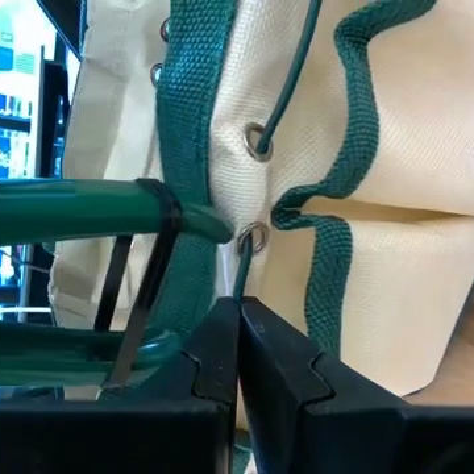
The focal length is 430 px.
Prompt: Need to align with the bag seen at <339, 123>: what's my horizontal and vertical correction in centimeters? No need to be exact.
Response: Right: 3 cm, then up: 5 cm

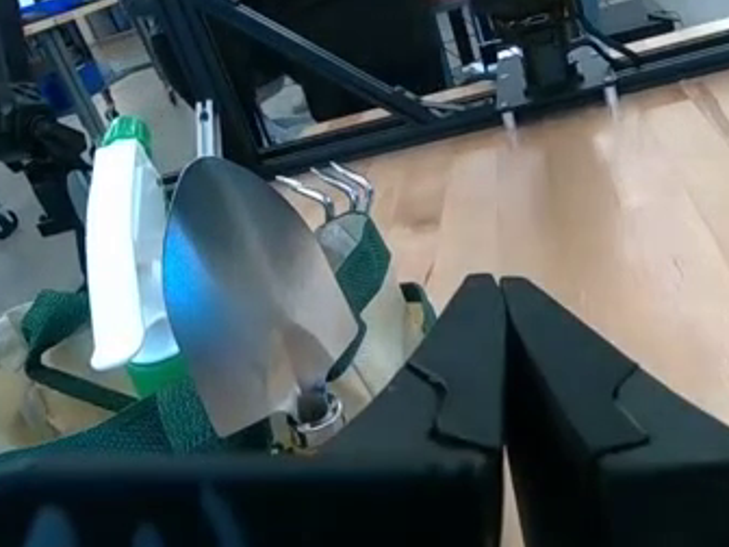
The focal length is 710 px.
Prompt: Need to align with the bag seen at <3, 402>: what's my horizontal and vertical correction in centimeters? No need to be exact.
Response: Left: 18 cm, then down: 11 cm

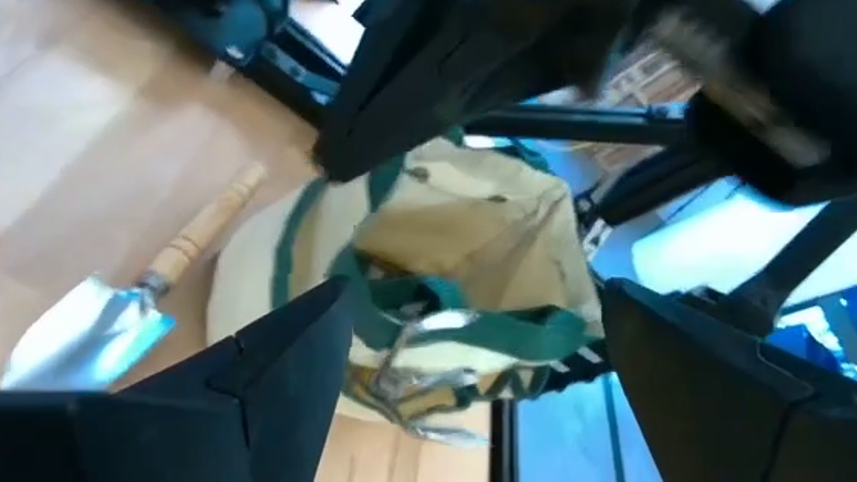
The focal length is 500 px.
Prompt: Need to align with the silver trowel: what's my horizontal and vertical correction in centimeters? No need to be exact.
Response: Left: 16 cm, then down: 7 cm

